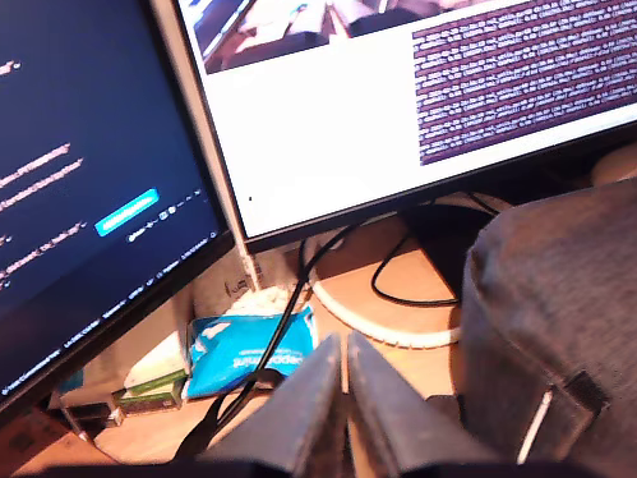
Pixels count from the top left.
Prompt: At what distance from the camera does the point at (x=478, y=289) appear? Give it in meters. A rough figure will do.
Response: 0.38 m

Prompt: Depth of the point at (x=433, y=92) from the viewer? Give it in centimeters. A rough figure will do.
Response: 46 cm

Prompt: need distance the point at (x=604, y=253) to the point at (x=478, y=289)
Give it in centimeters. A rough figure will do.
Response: 8 cm

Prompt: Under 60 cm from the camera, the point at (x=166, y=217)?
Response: yes

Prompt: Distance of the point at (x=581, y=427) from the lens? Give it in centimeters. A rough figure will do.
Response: 29 cm

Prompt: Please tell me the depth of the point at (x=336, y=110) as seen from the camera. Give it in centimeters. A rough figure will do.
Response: 44 cm

